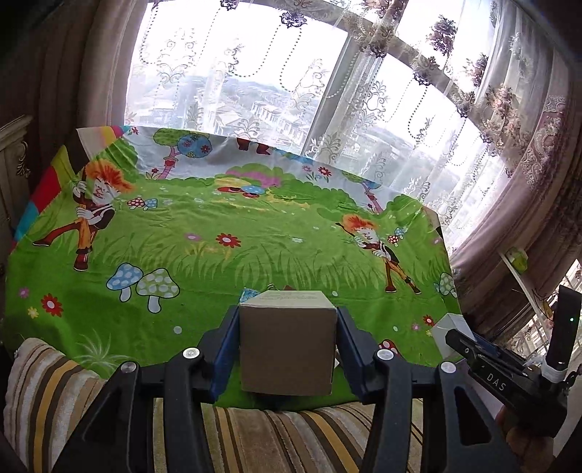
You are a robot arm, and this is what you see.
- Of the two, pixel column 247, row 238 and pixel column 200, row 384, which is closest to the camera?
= pixel column 200, row 384
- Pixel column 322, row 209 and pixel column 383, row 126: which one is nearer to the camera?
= pixel column 322, row 209
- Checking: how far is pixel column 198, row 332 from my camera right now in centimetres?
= 22.7
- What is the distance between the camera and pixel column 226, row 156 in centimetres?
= 56.4
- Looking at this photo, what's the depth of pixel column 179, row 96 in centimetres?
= 47.9
